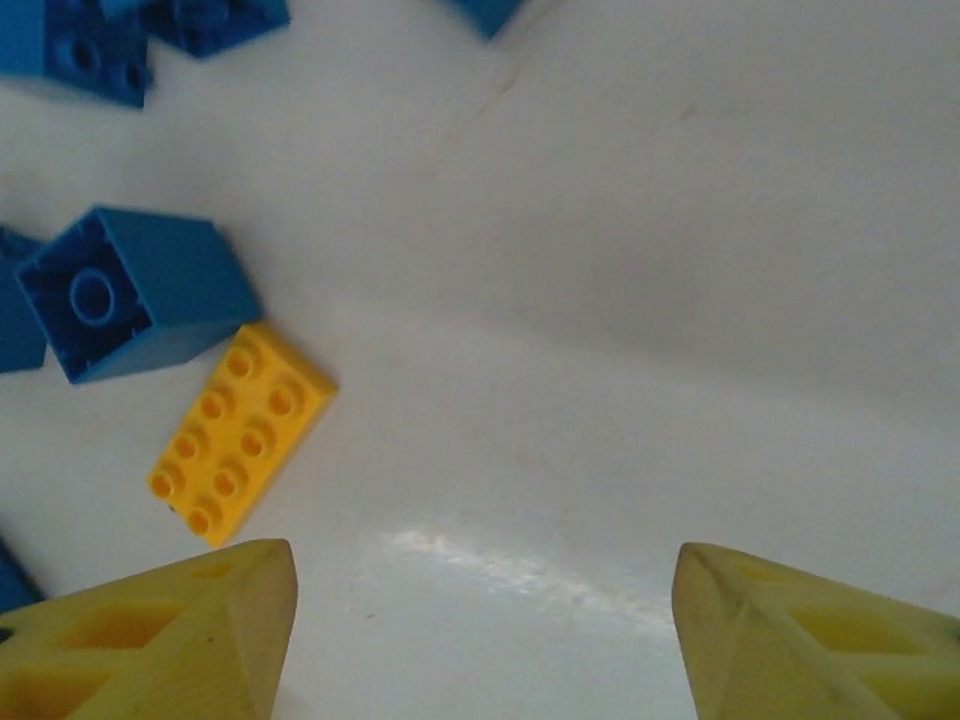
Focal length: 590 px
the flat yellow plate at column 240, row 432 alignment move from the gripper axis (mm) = left 70, then down 22
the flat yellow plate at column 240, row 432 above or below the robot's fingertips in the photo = above
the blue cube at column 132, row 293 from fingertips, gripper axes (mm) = left 85, then up 23, then forward 63
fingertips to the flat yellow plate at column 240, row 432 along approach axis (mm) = 71
